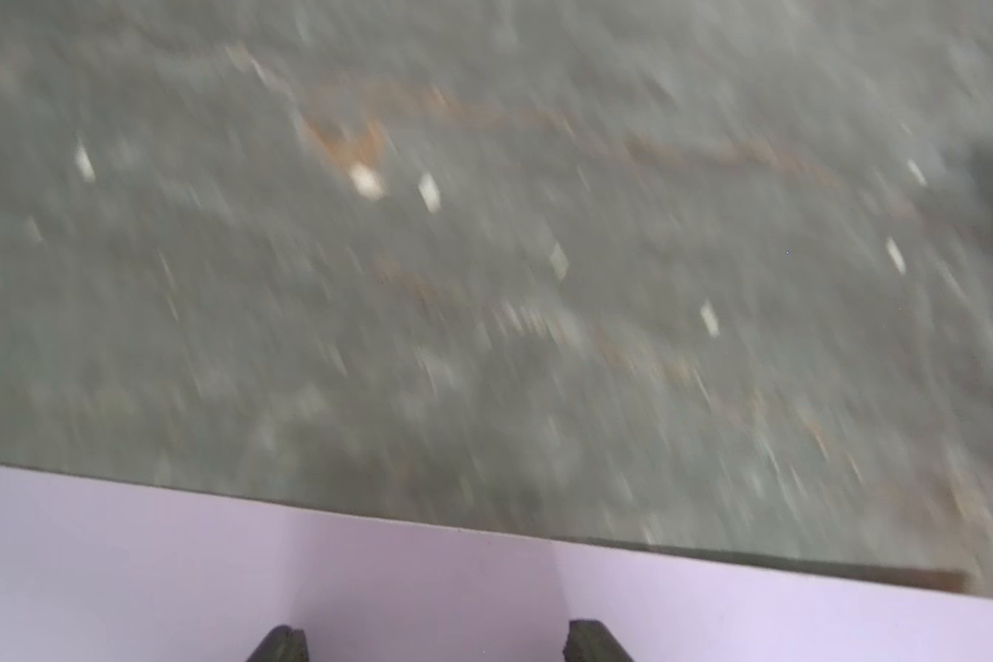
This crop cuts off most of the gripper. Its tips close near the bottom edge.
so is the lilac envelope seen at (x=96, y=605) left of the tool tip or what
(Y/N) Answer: Y
